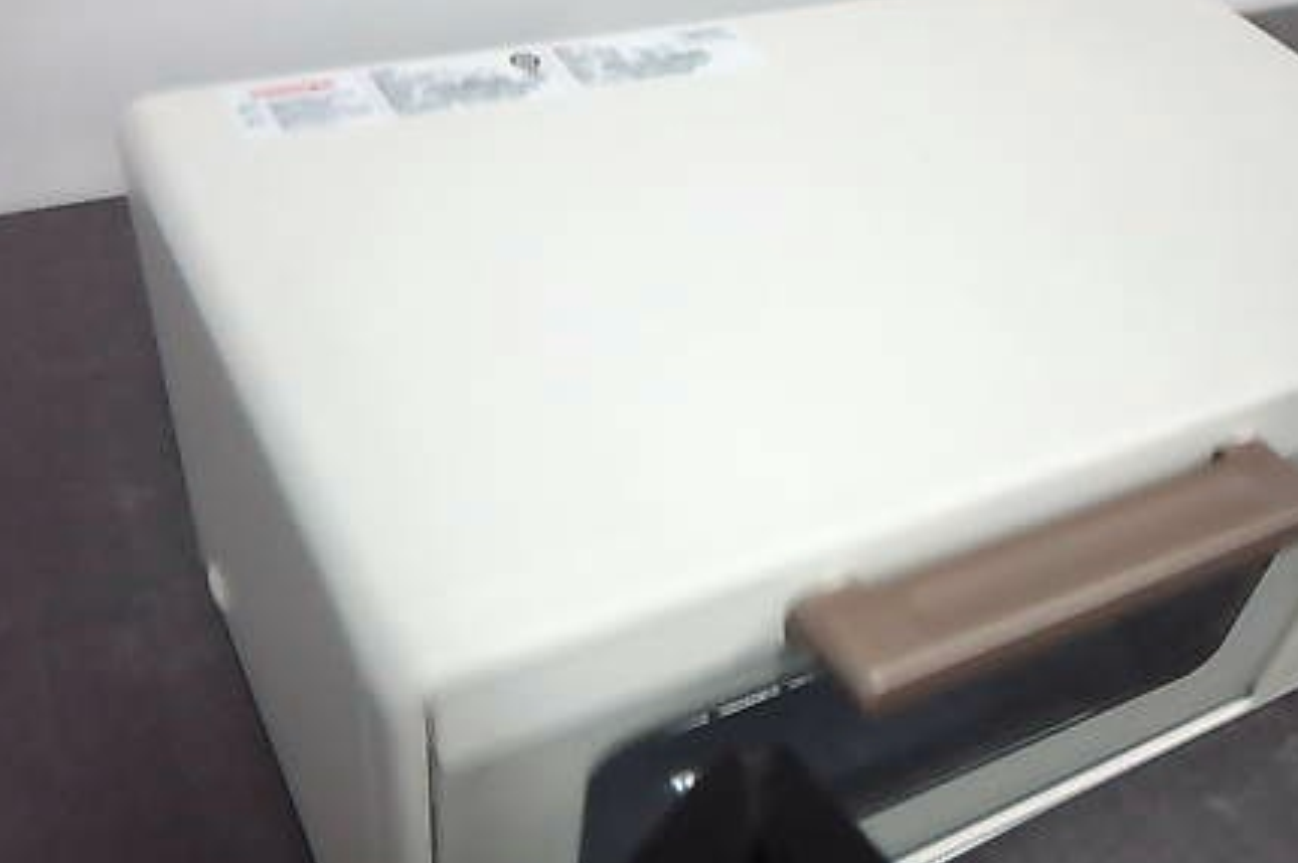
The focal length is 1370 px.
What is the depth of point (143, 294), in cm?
61.5
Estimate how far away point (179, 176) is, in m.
0.33
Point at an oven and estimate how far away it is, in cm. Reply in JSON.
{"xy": [798, 303], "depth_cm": 32.4}
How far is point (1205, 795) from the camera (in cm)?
49.5
